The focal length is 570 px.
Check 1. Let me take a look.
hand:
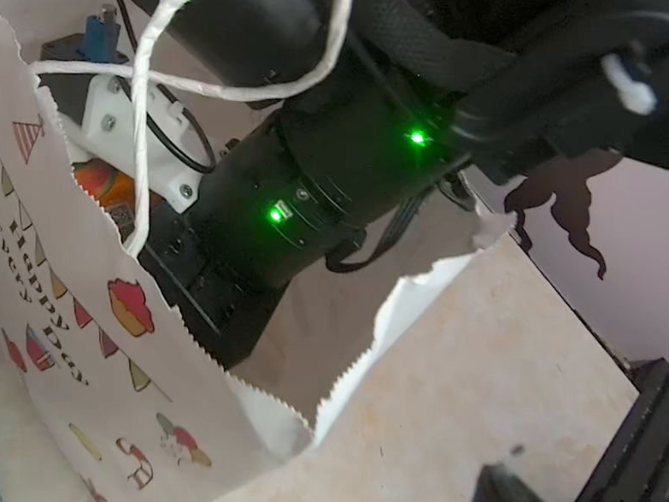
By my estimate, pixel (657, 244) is 733 mm from the camera.
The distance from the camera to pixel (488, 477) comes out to 96 mm.
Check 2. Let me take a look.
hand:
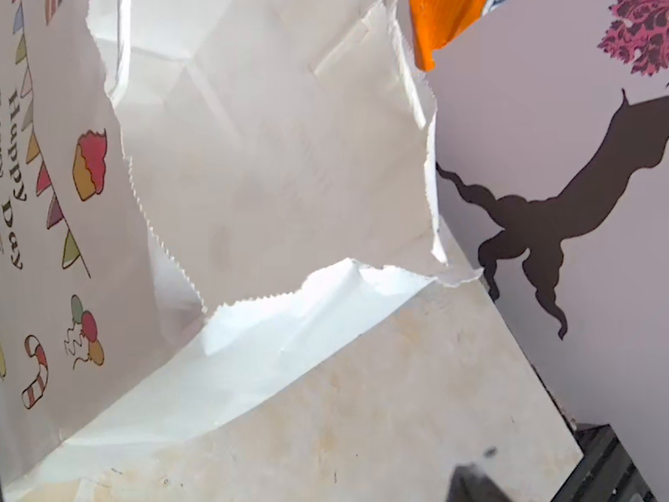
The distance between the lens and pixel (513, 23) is 734 mm.
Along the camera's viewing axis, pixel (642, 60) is 670 mm out.
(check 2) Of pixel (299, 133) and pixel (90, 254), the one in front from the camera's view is pixel (90, 254).
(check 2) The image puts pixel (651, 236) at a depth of 710 mm.
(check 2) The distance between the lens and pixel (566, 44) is 706 mm.
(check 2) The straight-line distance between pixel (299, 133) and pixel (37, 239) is 142 mm.
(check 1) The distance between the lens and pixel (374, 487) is 480 mm.
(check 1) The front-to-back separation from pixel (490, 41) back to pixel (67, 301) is 39 mm.
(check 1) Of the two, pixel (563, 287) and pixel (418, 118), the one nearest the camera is pixel (418, 118).
